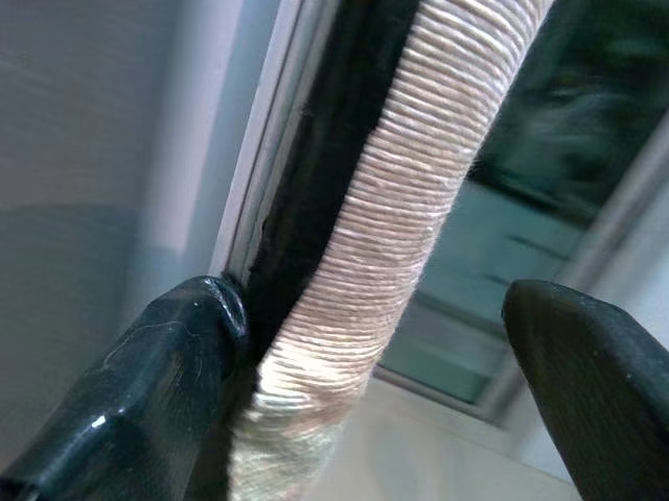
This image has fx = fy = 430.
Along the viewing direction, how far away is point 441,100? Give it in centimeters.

7.0 centimeters.

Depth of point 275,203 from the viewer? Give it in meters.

0.081 meters.

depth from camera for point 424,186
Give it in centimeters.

7.7 centimeters.

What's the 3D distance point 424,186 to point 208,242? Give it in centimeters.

5.3 centimeters.

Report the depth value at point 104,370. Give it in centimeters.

6.1 centimeters.

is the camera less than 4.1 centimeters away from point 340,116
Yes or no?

No.

